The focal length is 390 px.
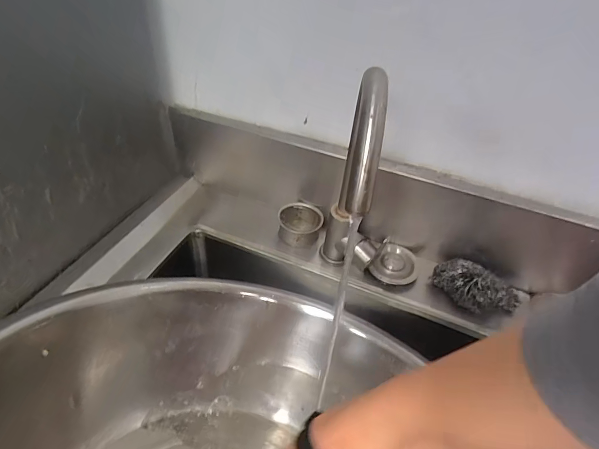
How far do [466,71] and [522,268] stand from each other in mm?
349

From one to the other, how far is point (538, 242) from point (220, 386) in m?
0.536

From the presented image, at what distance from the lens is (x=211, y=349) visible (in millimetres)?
623

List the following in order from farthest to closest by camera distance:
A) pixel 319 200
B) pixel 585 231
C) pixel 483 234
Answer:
pixel 319 200
pixel 483 234
pixel 585 231

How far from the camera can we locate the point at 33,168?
458 millimetres

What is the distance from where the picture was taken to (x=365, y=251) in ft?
1.910

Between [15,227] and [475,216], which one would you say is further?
[475,216]

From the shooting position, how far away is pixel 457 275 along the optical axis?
57.8 cm

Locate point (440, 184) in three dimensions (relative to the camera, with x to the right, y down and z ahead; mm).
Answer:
(205, -58, 558)

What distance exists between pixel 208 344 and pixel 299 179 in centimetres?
30.8

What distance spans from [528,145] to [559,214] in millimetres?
103

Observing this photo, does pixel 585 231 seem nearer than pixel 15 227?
No

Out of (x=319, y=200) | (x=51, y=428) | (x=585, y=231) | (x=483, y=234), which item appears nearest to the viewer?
(x=51, y=428)

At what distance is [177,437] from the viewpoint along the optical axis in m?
0.542

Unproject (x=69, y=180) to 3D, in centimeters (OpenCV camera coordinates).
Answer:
(-30.8, -5.9, 51.7)

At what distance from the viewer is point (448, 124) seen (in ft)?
1.684

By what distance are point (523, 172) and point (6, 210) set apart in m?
0.681

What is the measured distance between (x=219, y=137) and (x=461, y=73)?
0.393 metres

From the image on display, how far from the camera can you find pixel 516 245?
586mm

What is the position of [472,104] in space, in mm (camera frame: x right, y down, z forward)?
(212, -147, 472)

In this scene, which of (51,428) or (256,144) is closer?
(51,428)

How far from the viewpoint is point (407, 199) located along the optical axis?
1.933ft

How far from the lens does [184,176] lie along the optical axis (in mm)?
734
